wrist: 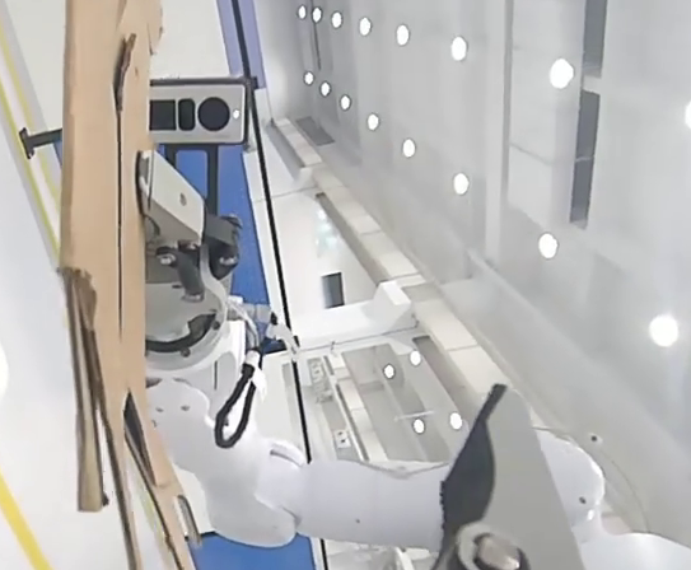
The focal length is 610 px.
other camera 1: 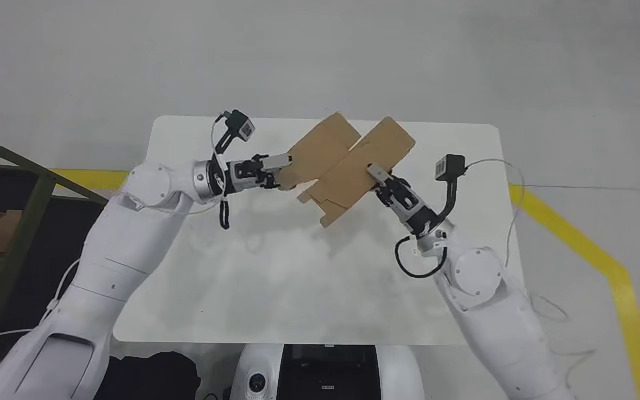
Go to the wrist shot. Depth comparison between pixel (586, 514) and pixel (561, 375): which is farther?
pixel (561, 375)

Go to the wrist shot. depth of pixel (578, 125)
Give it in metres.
5.41

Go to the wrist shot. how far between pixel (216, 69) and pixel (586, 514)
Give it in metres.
2.80

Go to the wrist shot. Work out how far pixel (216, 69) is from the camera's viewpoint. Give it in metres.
2.96

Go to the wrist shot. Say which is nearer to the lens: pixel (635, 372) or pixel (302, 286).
pixel (635, 372)

